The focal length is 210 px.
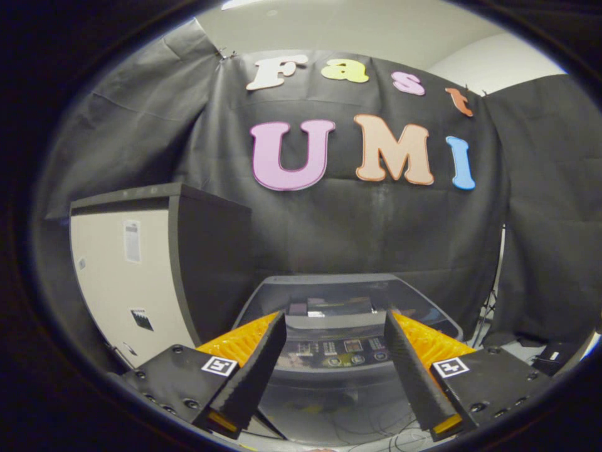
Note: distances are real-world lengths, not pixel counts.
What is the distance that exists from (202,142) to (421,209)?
0.907 metres

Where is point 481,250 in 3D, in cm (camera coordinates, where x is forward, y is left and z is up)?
(65.6, -80.1, -12.3)

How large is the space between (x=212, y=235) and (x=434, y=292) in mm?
819

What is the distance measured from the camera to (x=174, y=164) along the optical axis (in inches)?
27.20

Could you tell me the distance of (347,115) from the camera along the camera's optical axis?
0.665 meters

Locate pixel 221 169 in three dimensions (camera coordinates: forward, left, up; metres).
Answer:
(0.709, 0.306, 0.241)

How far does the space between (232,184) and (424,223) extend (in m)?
0.729

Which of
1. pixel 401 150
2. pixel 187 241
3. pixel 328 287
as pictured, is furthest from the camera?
pixel 401 150

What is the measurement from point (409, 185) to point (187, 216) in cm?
70.5

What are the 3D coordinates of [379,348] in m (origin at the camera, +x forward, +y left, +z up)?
(0.233, -0.104, -0.207)

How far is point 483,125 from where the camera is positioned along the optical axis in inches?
26.32

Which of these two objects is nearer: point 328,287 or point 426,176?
point 328,287

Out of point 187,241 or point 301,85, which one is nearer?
point 187,241

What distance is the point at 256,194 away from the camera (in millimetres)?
707

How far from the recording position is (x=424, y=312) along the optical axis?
315 mm

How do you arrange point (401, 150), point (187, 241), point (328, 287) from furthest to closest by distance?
point (401, 150), point (328, 287), point (187, 241)

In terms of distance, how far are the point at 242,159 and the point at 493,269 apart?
1.278m

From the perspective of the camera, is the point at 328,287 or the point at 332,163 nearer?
the point at 328,287

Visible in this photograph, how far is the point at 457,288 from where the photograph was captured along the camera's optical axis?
2.172 ft

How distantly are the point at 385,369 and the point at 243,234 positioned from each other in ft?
1.332

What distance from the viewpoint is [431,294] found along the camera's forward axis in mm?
668

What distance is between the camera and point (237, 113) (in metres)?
0.701

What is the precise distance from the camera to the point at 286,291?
0.464 meters
